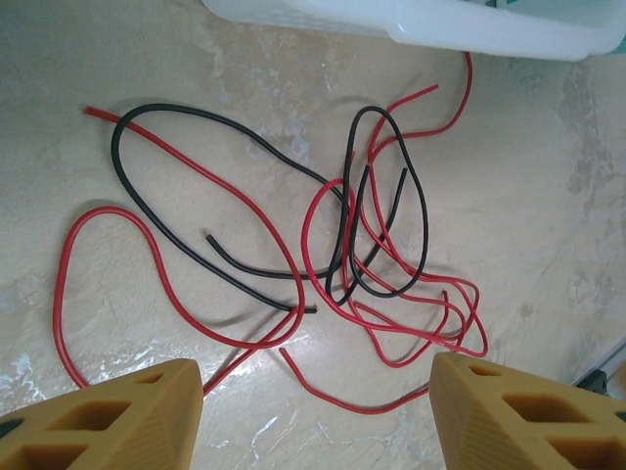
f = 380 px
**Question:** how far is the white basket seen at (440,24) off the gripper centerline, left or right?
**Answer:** right: 4.4 centimetres

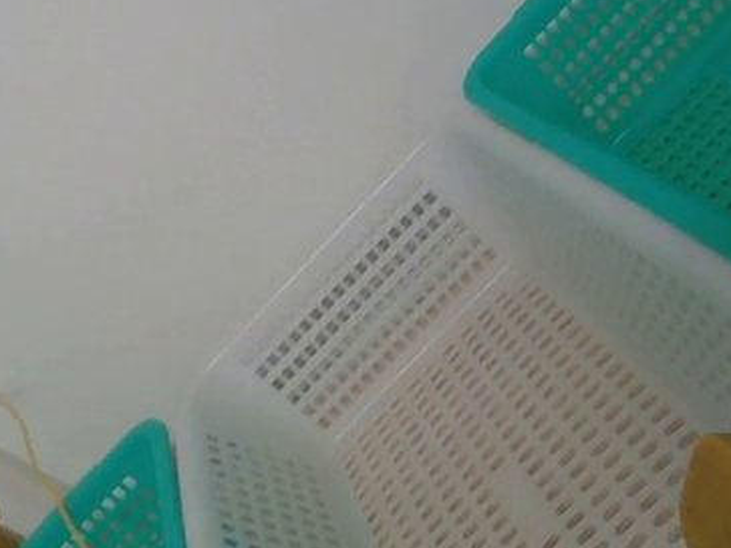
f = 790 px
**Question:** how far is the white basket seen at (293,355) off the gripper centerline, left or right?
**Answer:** left: 2.4 centimetres

